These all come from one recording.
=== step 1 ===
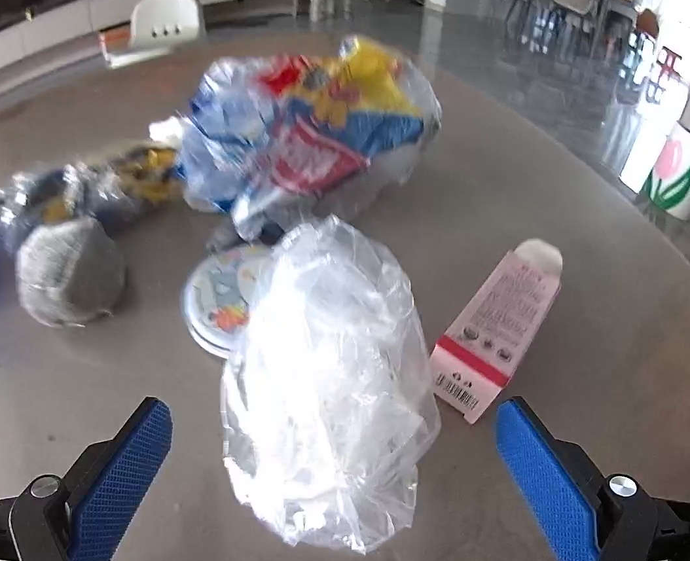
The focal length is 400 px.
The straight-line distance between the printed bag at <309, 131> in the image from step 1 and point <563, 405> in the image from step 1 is 15.7cm.
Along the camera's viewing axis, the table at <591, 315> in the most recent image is 18.5cm out.
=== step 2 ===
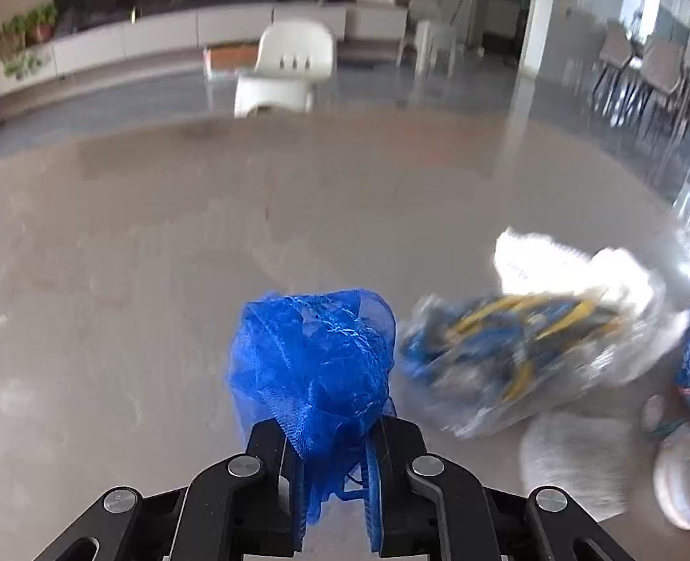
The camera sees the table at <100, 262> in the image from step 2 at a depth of 22.1cm.
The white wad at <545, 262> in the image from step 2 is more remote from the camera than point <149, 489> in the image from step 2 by 10.8cm.
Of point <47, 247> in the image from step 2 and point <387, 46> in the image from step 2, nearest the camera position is point <47, 247> in the image from step 2.
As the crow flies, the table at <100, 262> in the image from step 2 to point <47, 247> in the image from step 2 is 5.9cm.
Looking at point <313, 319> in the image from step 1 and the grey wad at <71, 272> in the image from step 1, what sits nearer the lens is point <313, 319> in the image from step 1.
